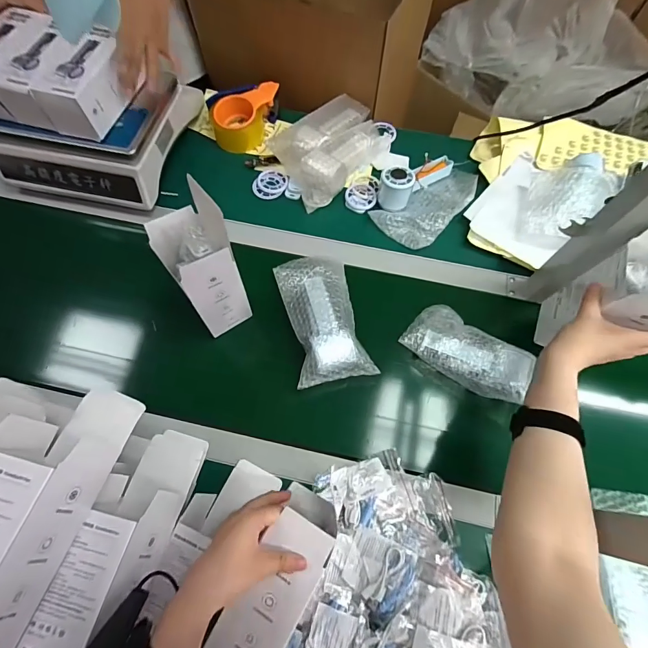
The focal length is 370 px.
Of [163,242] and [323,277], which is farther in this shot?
[323,277]

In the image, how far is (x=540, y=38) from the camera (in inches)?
47.28

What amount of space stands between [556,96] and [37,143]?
151.1 centimetres

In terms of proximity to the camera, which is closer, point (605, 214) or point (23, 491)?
point (23, 491)

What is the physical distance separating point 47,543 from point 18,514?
0.04 metres

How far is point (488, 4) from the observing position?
3.869ft

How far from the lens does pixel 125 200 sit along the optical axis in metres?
0.62

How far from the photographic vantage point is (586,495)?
1.081 feet

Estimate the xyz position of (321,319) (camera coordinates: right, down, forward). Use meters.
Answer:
(-0.004, -0.007, 0.543)

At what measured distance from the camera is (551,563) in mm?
279

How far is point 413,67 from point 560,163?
0.54 m

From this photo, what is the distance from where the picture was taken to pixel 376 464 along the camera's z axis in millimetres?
505

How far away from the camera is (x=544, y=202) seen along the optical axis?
610mm

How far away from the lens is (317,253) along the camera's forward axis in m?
0.61

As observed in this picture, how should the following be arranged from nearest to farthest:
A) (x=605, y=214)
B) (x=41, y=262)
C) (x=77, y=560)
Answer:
(x=77, y=560)
(x=605, y=214)
(x=41, y=262)

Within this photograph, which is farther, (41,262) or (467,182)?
(41,262)

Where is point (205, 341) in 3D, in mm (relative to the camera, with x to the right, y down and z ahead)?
(-220, 32, 691)

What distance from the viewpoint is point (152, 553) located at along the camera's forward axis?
15.44 inches

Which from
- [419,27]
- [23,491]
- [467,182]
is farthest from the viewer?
[419,27]

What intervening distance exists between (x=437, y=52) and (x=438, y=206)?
102.6cm

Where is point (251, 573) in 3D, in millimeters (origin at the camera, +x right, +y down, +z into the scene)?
(-68, 234, 347)

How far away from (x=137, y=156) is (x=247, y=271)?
254mm

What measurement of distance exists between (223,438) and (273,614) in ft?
0.99
